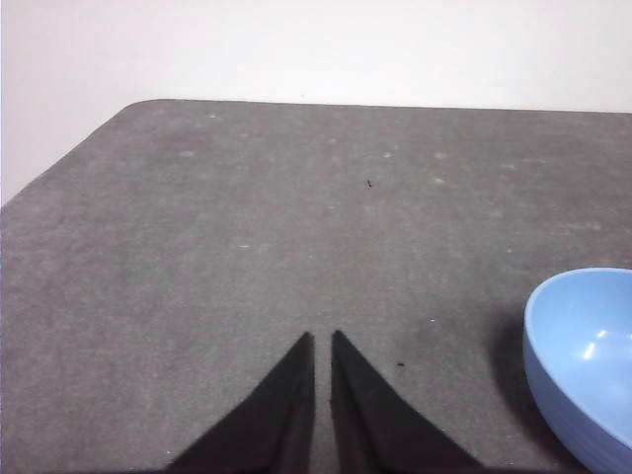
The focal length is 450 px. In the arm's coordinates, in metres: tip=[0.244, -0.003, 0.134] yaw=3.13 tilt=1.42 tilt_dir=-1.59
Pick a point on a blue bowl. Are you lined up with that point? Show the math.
Blue bowl: pixel (584, 359)
Spot straight below the gripper: below the picture
Gap right in the picture ≈ 0.156 m
Gap up in the picture ≈ 0.106 m
Picture right, in the arm's axes = (cos(yaw), sin(yaw)) = (cos(3.13), sin(3.13)) = (-1.000, 0.012)
Picture up, in the arm's axes = (-sin(yaw), cos(yaw)) = (-0.012, -1.000)
Move = gap right × picture right + gap up × picture up = 0.156 × (-1.000, 0.012) + 0.106 × (-0.012, -1.000) = (-0.157, -0.104) m
Goal = tip + move = (0.244, -0.003) + (-0.157, -0.104) = (0.087, -0.107) m
Length of the move = √((-0.157)² + (-0.104)²) = 0.188 m
Lined up (within 0.02 m)? 0.188 ≥ 0.02, so no
